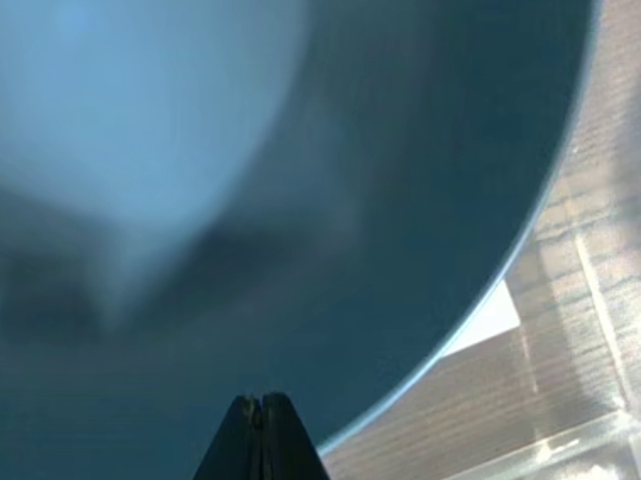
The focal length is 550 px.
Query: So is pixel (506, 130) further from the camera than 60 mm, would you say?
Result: Yes.
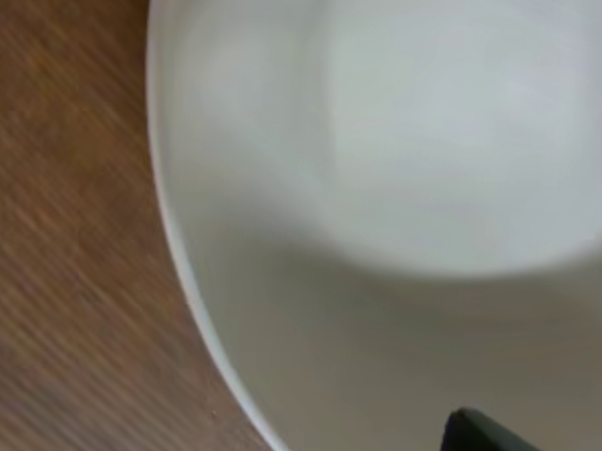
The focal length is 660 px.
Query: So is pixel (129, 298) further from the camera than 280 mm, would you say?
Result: No.
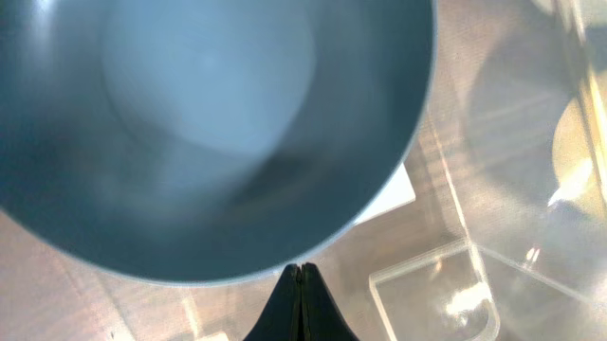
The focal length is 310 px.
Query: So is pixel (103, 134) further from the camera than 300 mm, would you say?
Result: No.
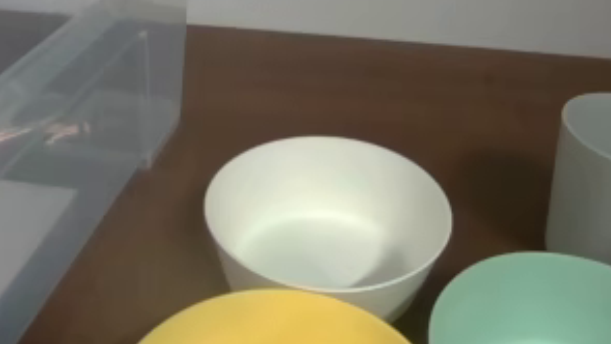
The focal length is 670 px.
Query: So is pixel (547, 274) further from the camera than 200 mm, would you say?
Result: Yes.
